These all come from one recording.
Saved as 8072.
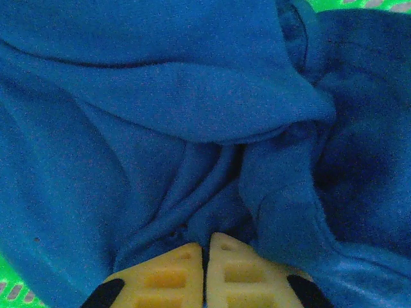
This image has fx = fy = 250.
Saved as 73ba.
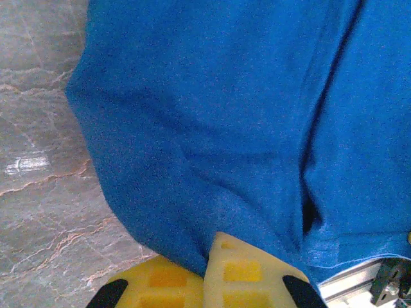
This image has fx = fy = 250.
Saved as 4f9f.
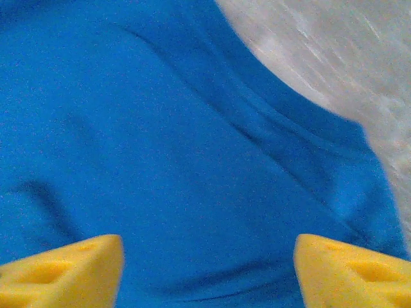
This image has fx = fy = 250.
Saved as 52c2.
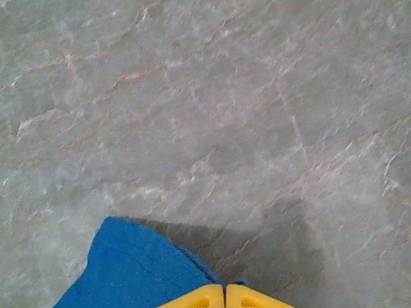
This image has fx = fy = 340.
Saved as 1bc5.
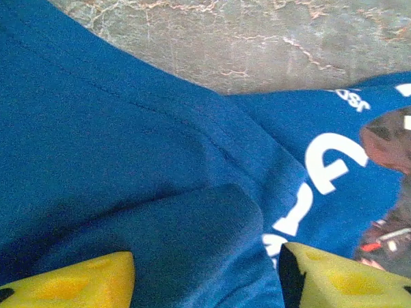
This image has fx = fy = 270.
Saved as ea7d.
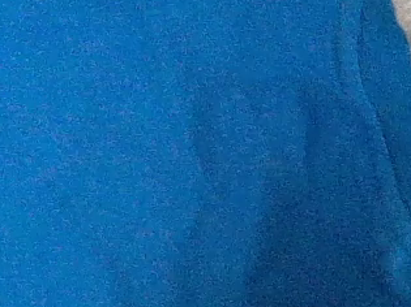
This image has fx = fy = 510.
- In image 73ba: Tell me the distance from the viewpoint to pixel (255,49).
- roughly 10.7 centimetres
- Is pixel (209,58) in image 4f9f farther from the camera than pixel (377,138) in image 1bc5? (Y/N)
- Y
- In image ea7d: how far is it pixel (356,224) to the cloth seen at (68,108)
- roughly 13.1 centimetres
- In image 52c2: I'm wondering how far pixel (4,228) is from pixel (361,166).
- roughly 25.5 centimetres
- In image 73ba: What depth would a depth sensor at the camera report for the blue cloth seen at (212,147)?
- roughly 11.5 centimetres
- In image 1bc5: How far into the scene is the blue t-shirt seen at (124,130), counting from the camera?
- roughly 10.8 centimetres
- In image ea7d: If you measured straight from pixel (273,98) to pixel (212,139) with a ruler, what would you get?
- roughly 3.0 centimetres
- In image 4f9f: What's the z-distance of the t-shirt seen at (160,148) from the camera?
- roughly 17.8 centimetres
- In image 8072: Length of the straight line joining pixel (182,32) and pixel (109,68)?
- roughly 2.5 centimetres
